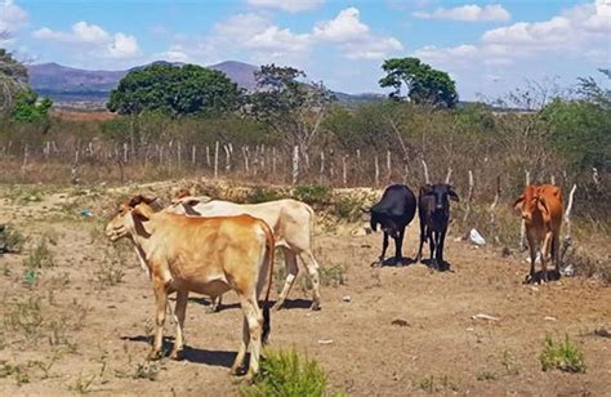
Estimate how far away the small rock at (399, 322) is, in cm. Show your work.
Edge pixels: (391, 321), (410, 324)
Actual span ≈ 23.8 cm
Span in the image = √((410 - 391)² + (324 - 321)²) = 19 px
Focal length ≈ 950 px
Depth = focal length · actual span / span in the image = 950 · 23.8 / 19 = 1190.0 cm
